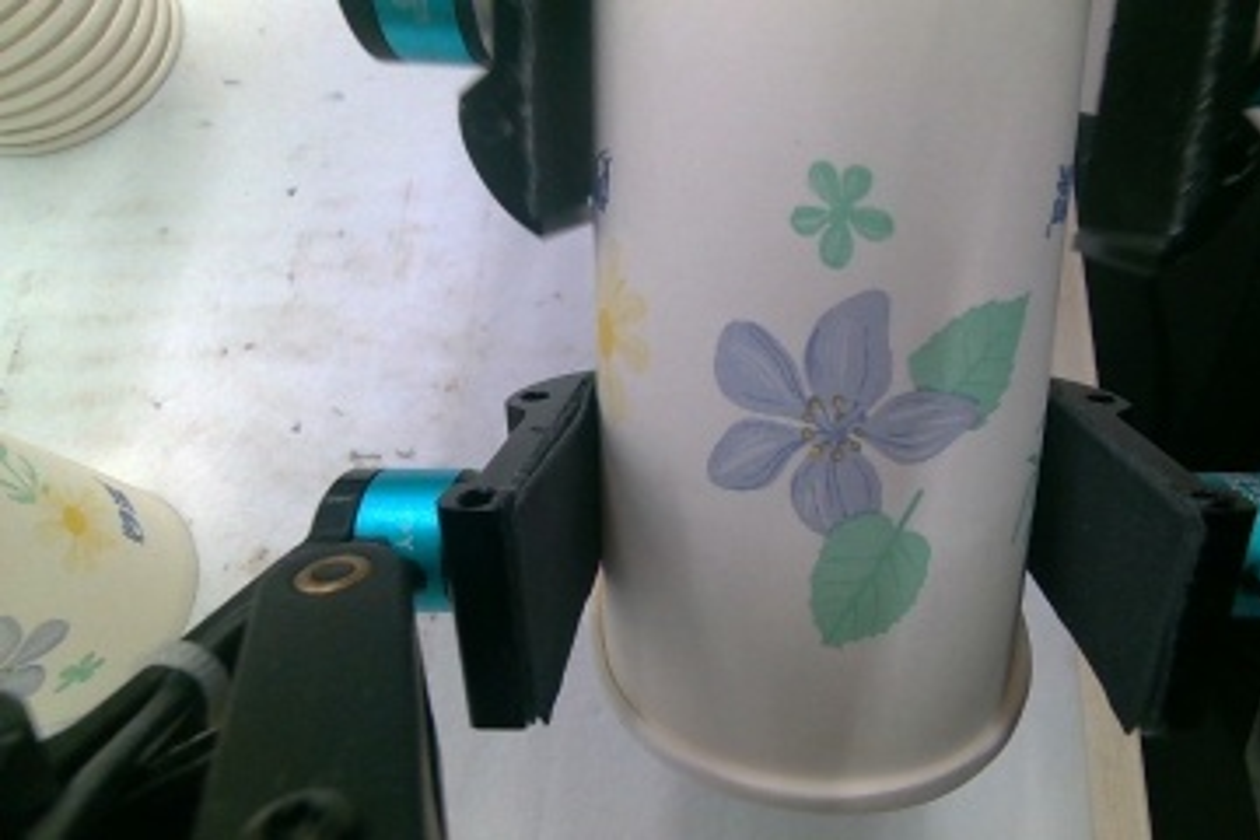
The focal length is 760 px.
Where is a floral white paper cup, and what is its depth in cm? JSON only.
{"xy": [838, 131], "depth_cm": 6.0}
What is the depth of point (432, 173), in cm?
20.6
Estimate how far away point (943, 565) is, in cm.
7.5
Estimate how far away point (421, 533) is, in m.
0.074
